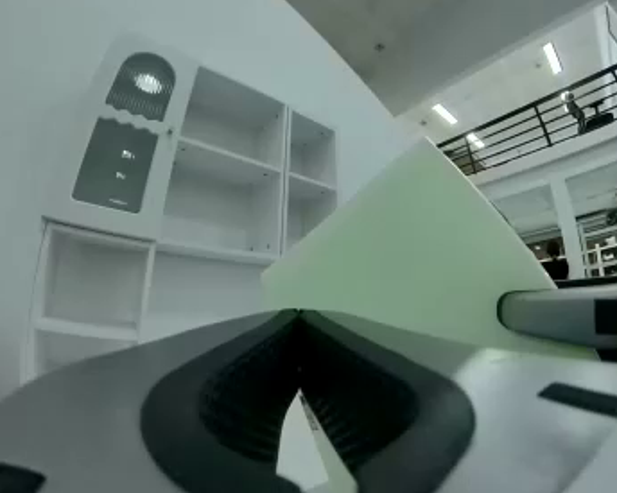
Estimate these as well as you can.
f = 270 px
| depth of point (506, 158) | 14.8 feet. |
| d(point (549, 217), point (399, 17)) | 16.5 feet. |
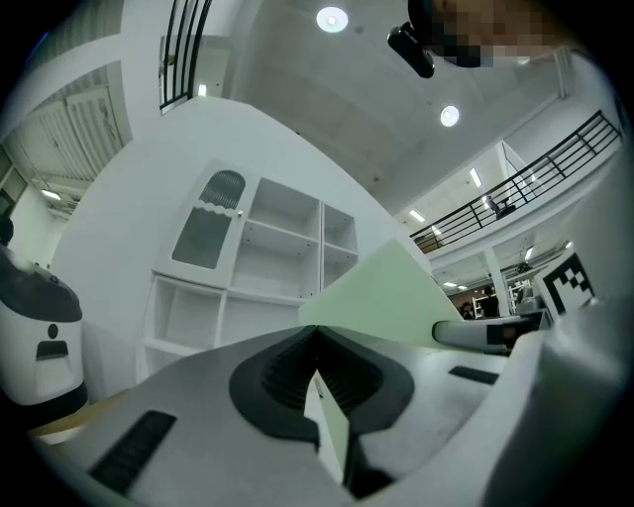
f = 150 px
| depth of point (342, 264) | 3.4 feet. |
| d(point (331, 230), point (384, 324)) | 3.6 feet. |
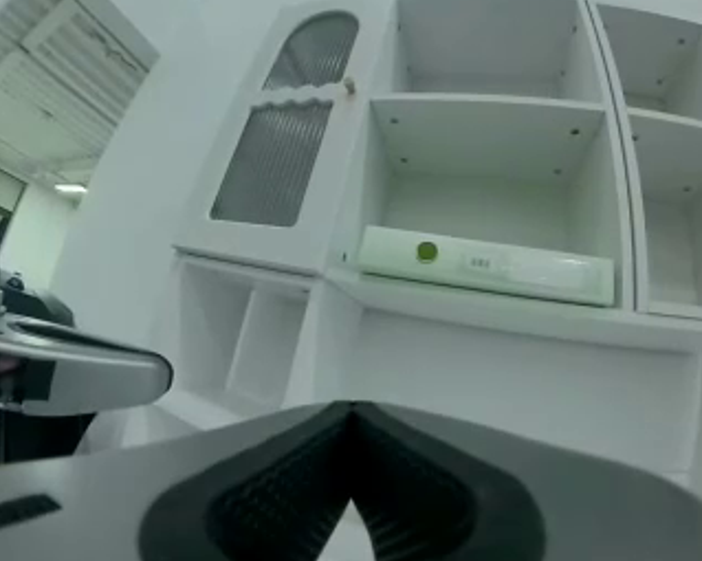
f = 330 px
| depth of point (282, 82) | 1.9 feet. |
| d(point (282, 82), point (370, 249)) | 1.4 feet. |
